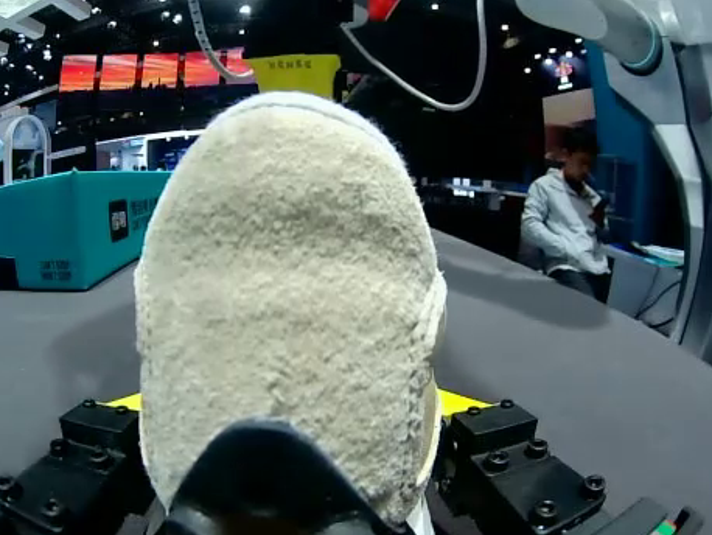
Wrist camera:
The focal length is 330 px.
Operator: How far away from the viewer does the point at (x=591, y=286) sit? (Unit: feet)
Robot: Approx. 4.0ft
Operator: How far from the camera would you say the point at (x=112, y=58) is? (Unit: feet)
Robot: Approx. 10.8ft
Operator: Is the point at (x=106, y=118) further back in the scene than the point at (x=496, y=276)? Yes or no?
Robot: Yes
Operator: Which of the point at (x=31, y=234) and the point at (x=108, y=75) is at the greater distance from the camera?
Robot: The point at (x=108, y=75)
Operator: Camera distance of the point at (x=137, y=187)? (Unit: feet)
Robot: Approx. 1.4ft
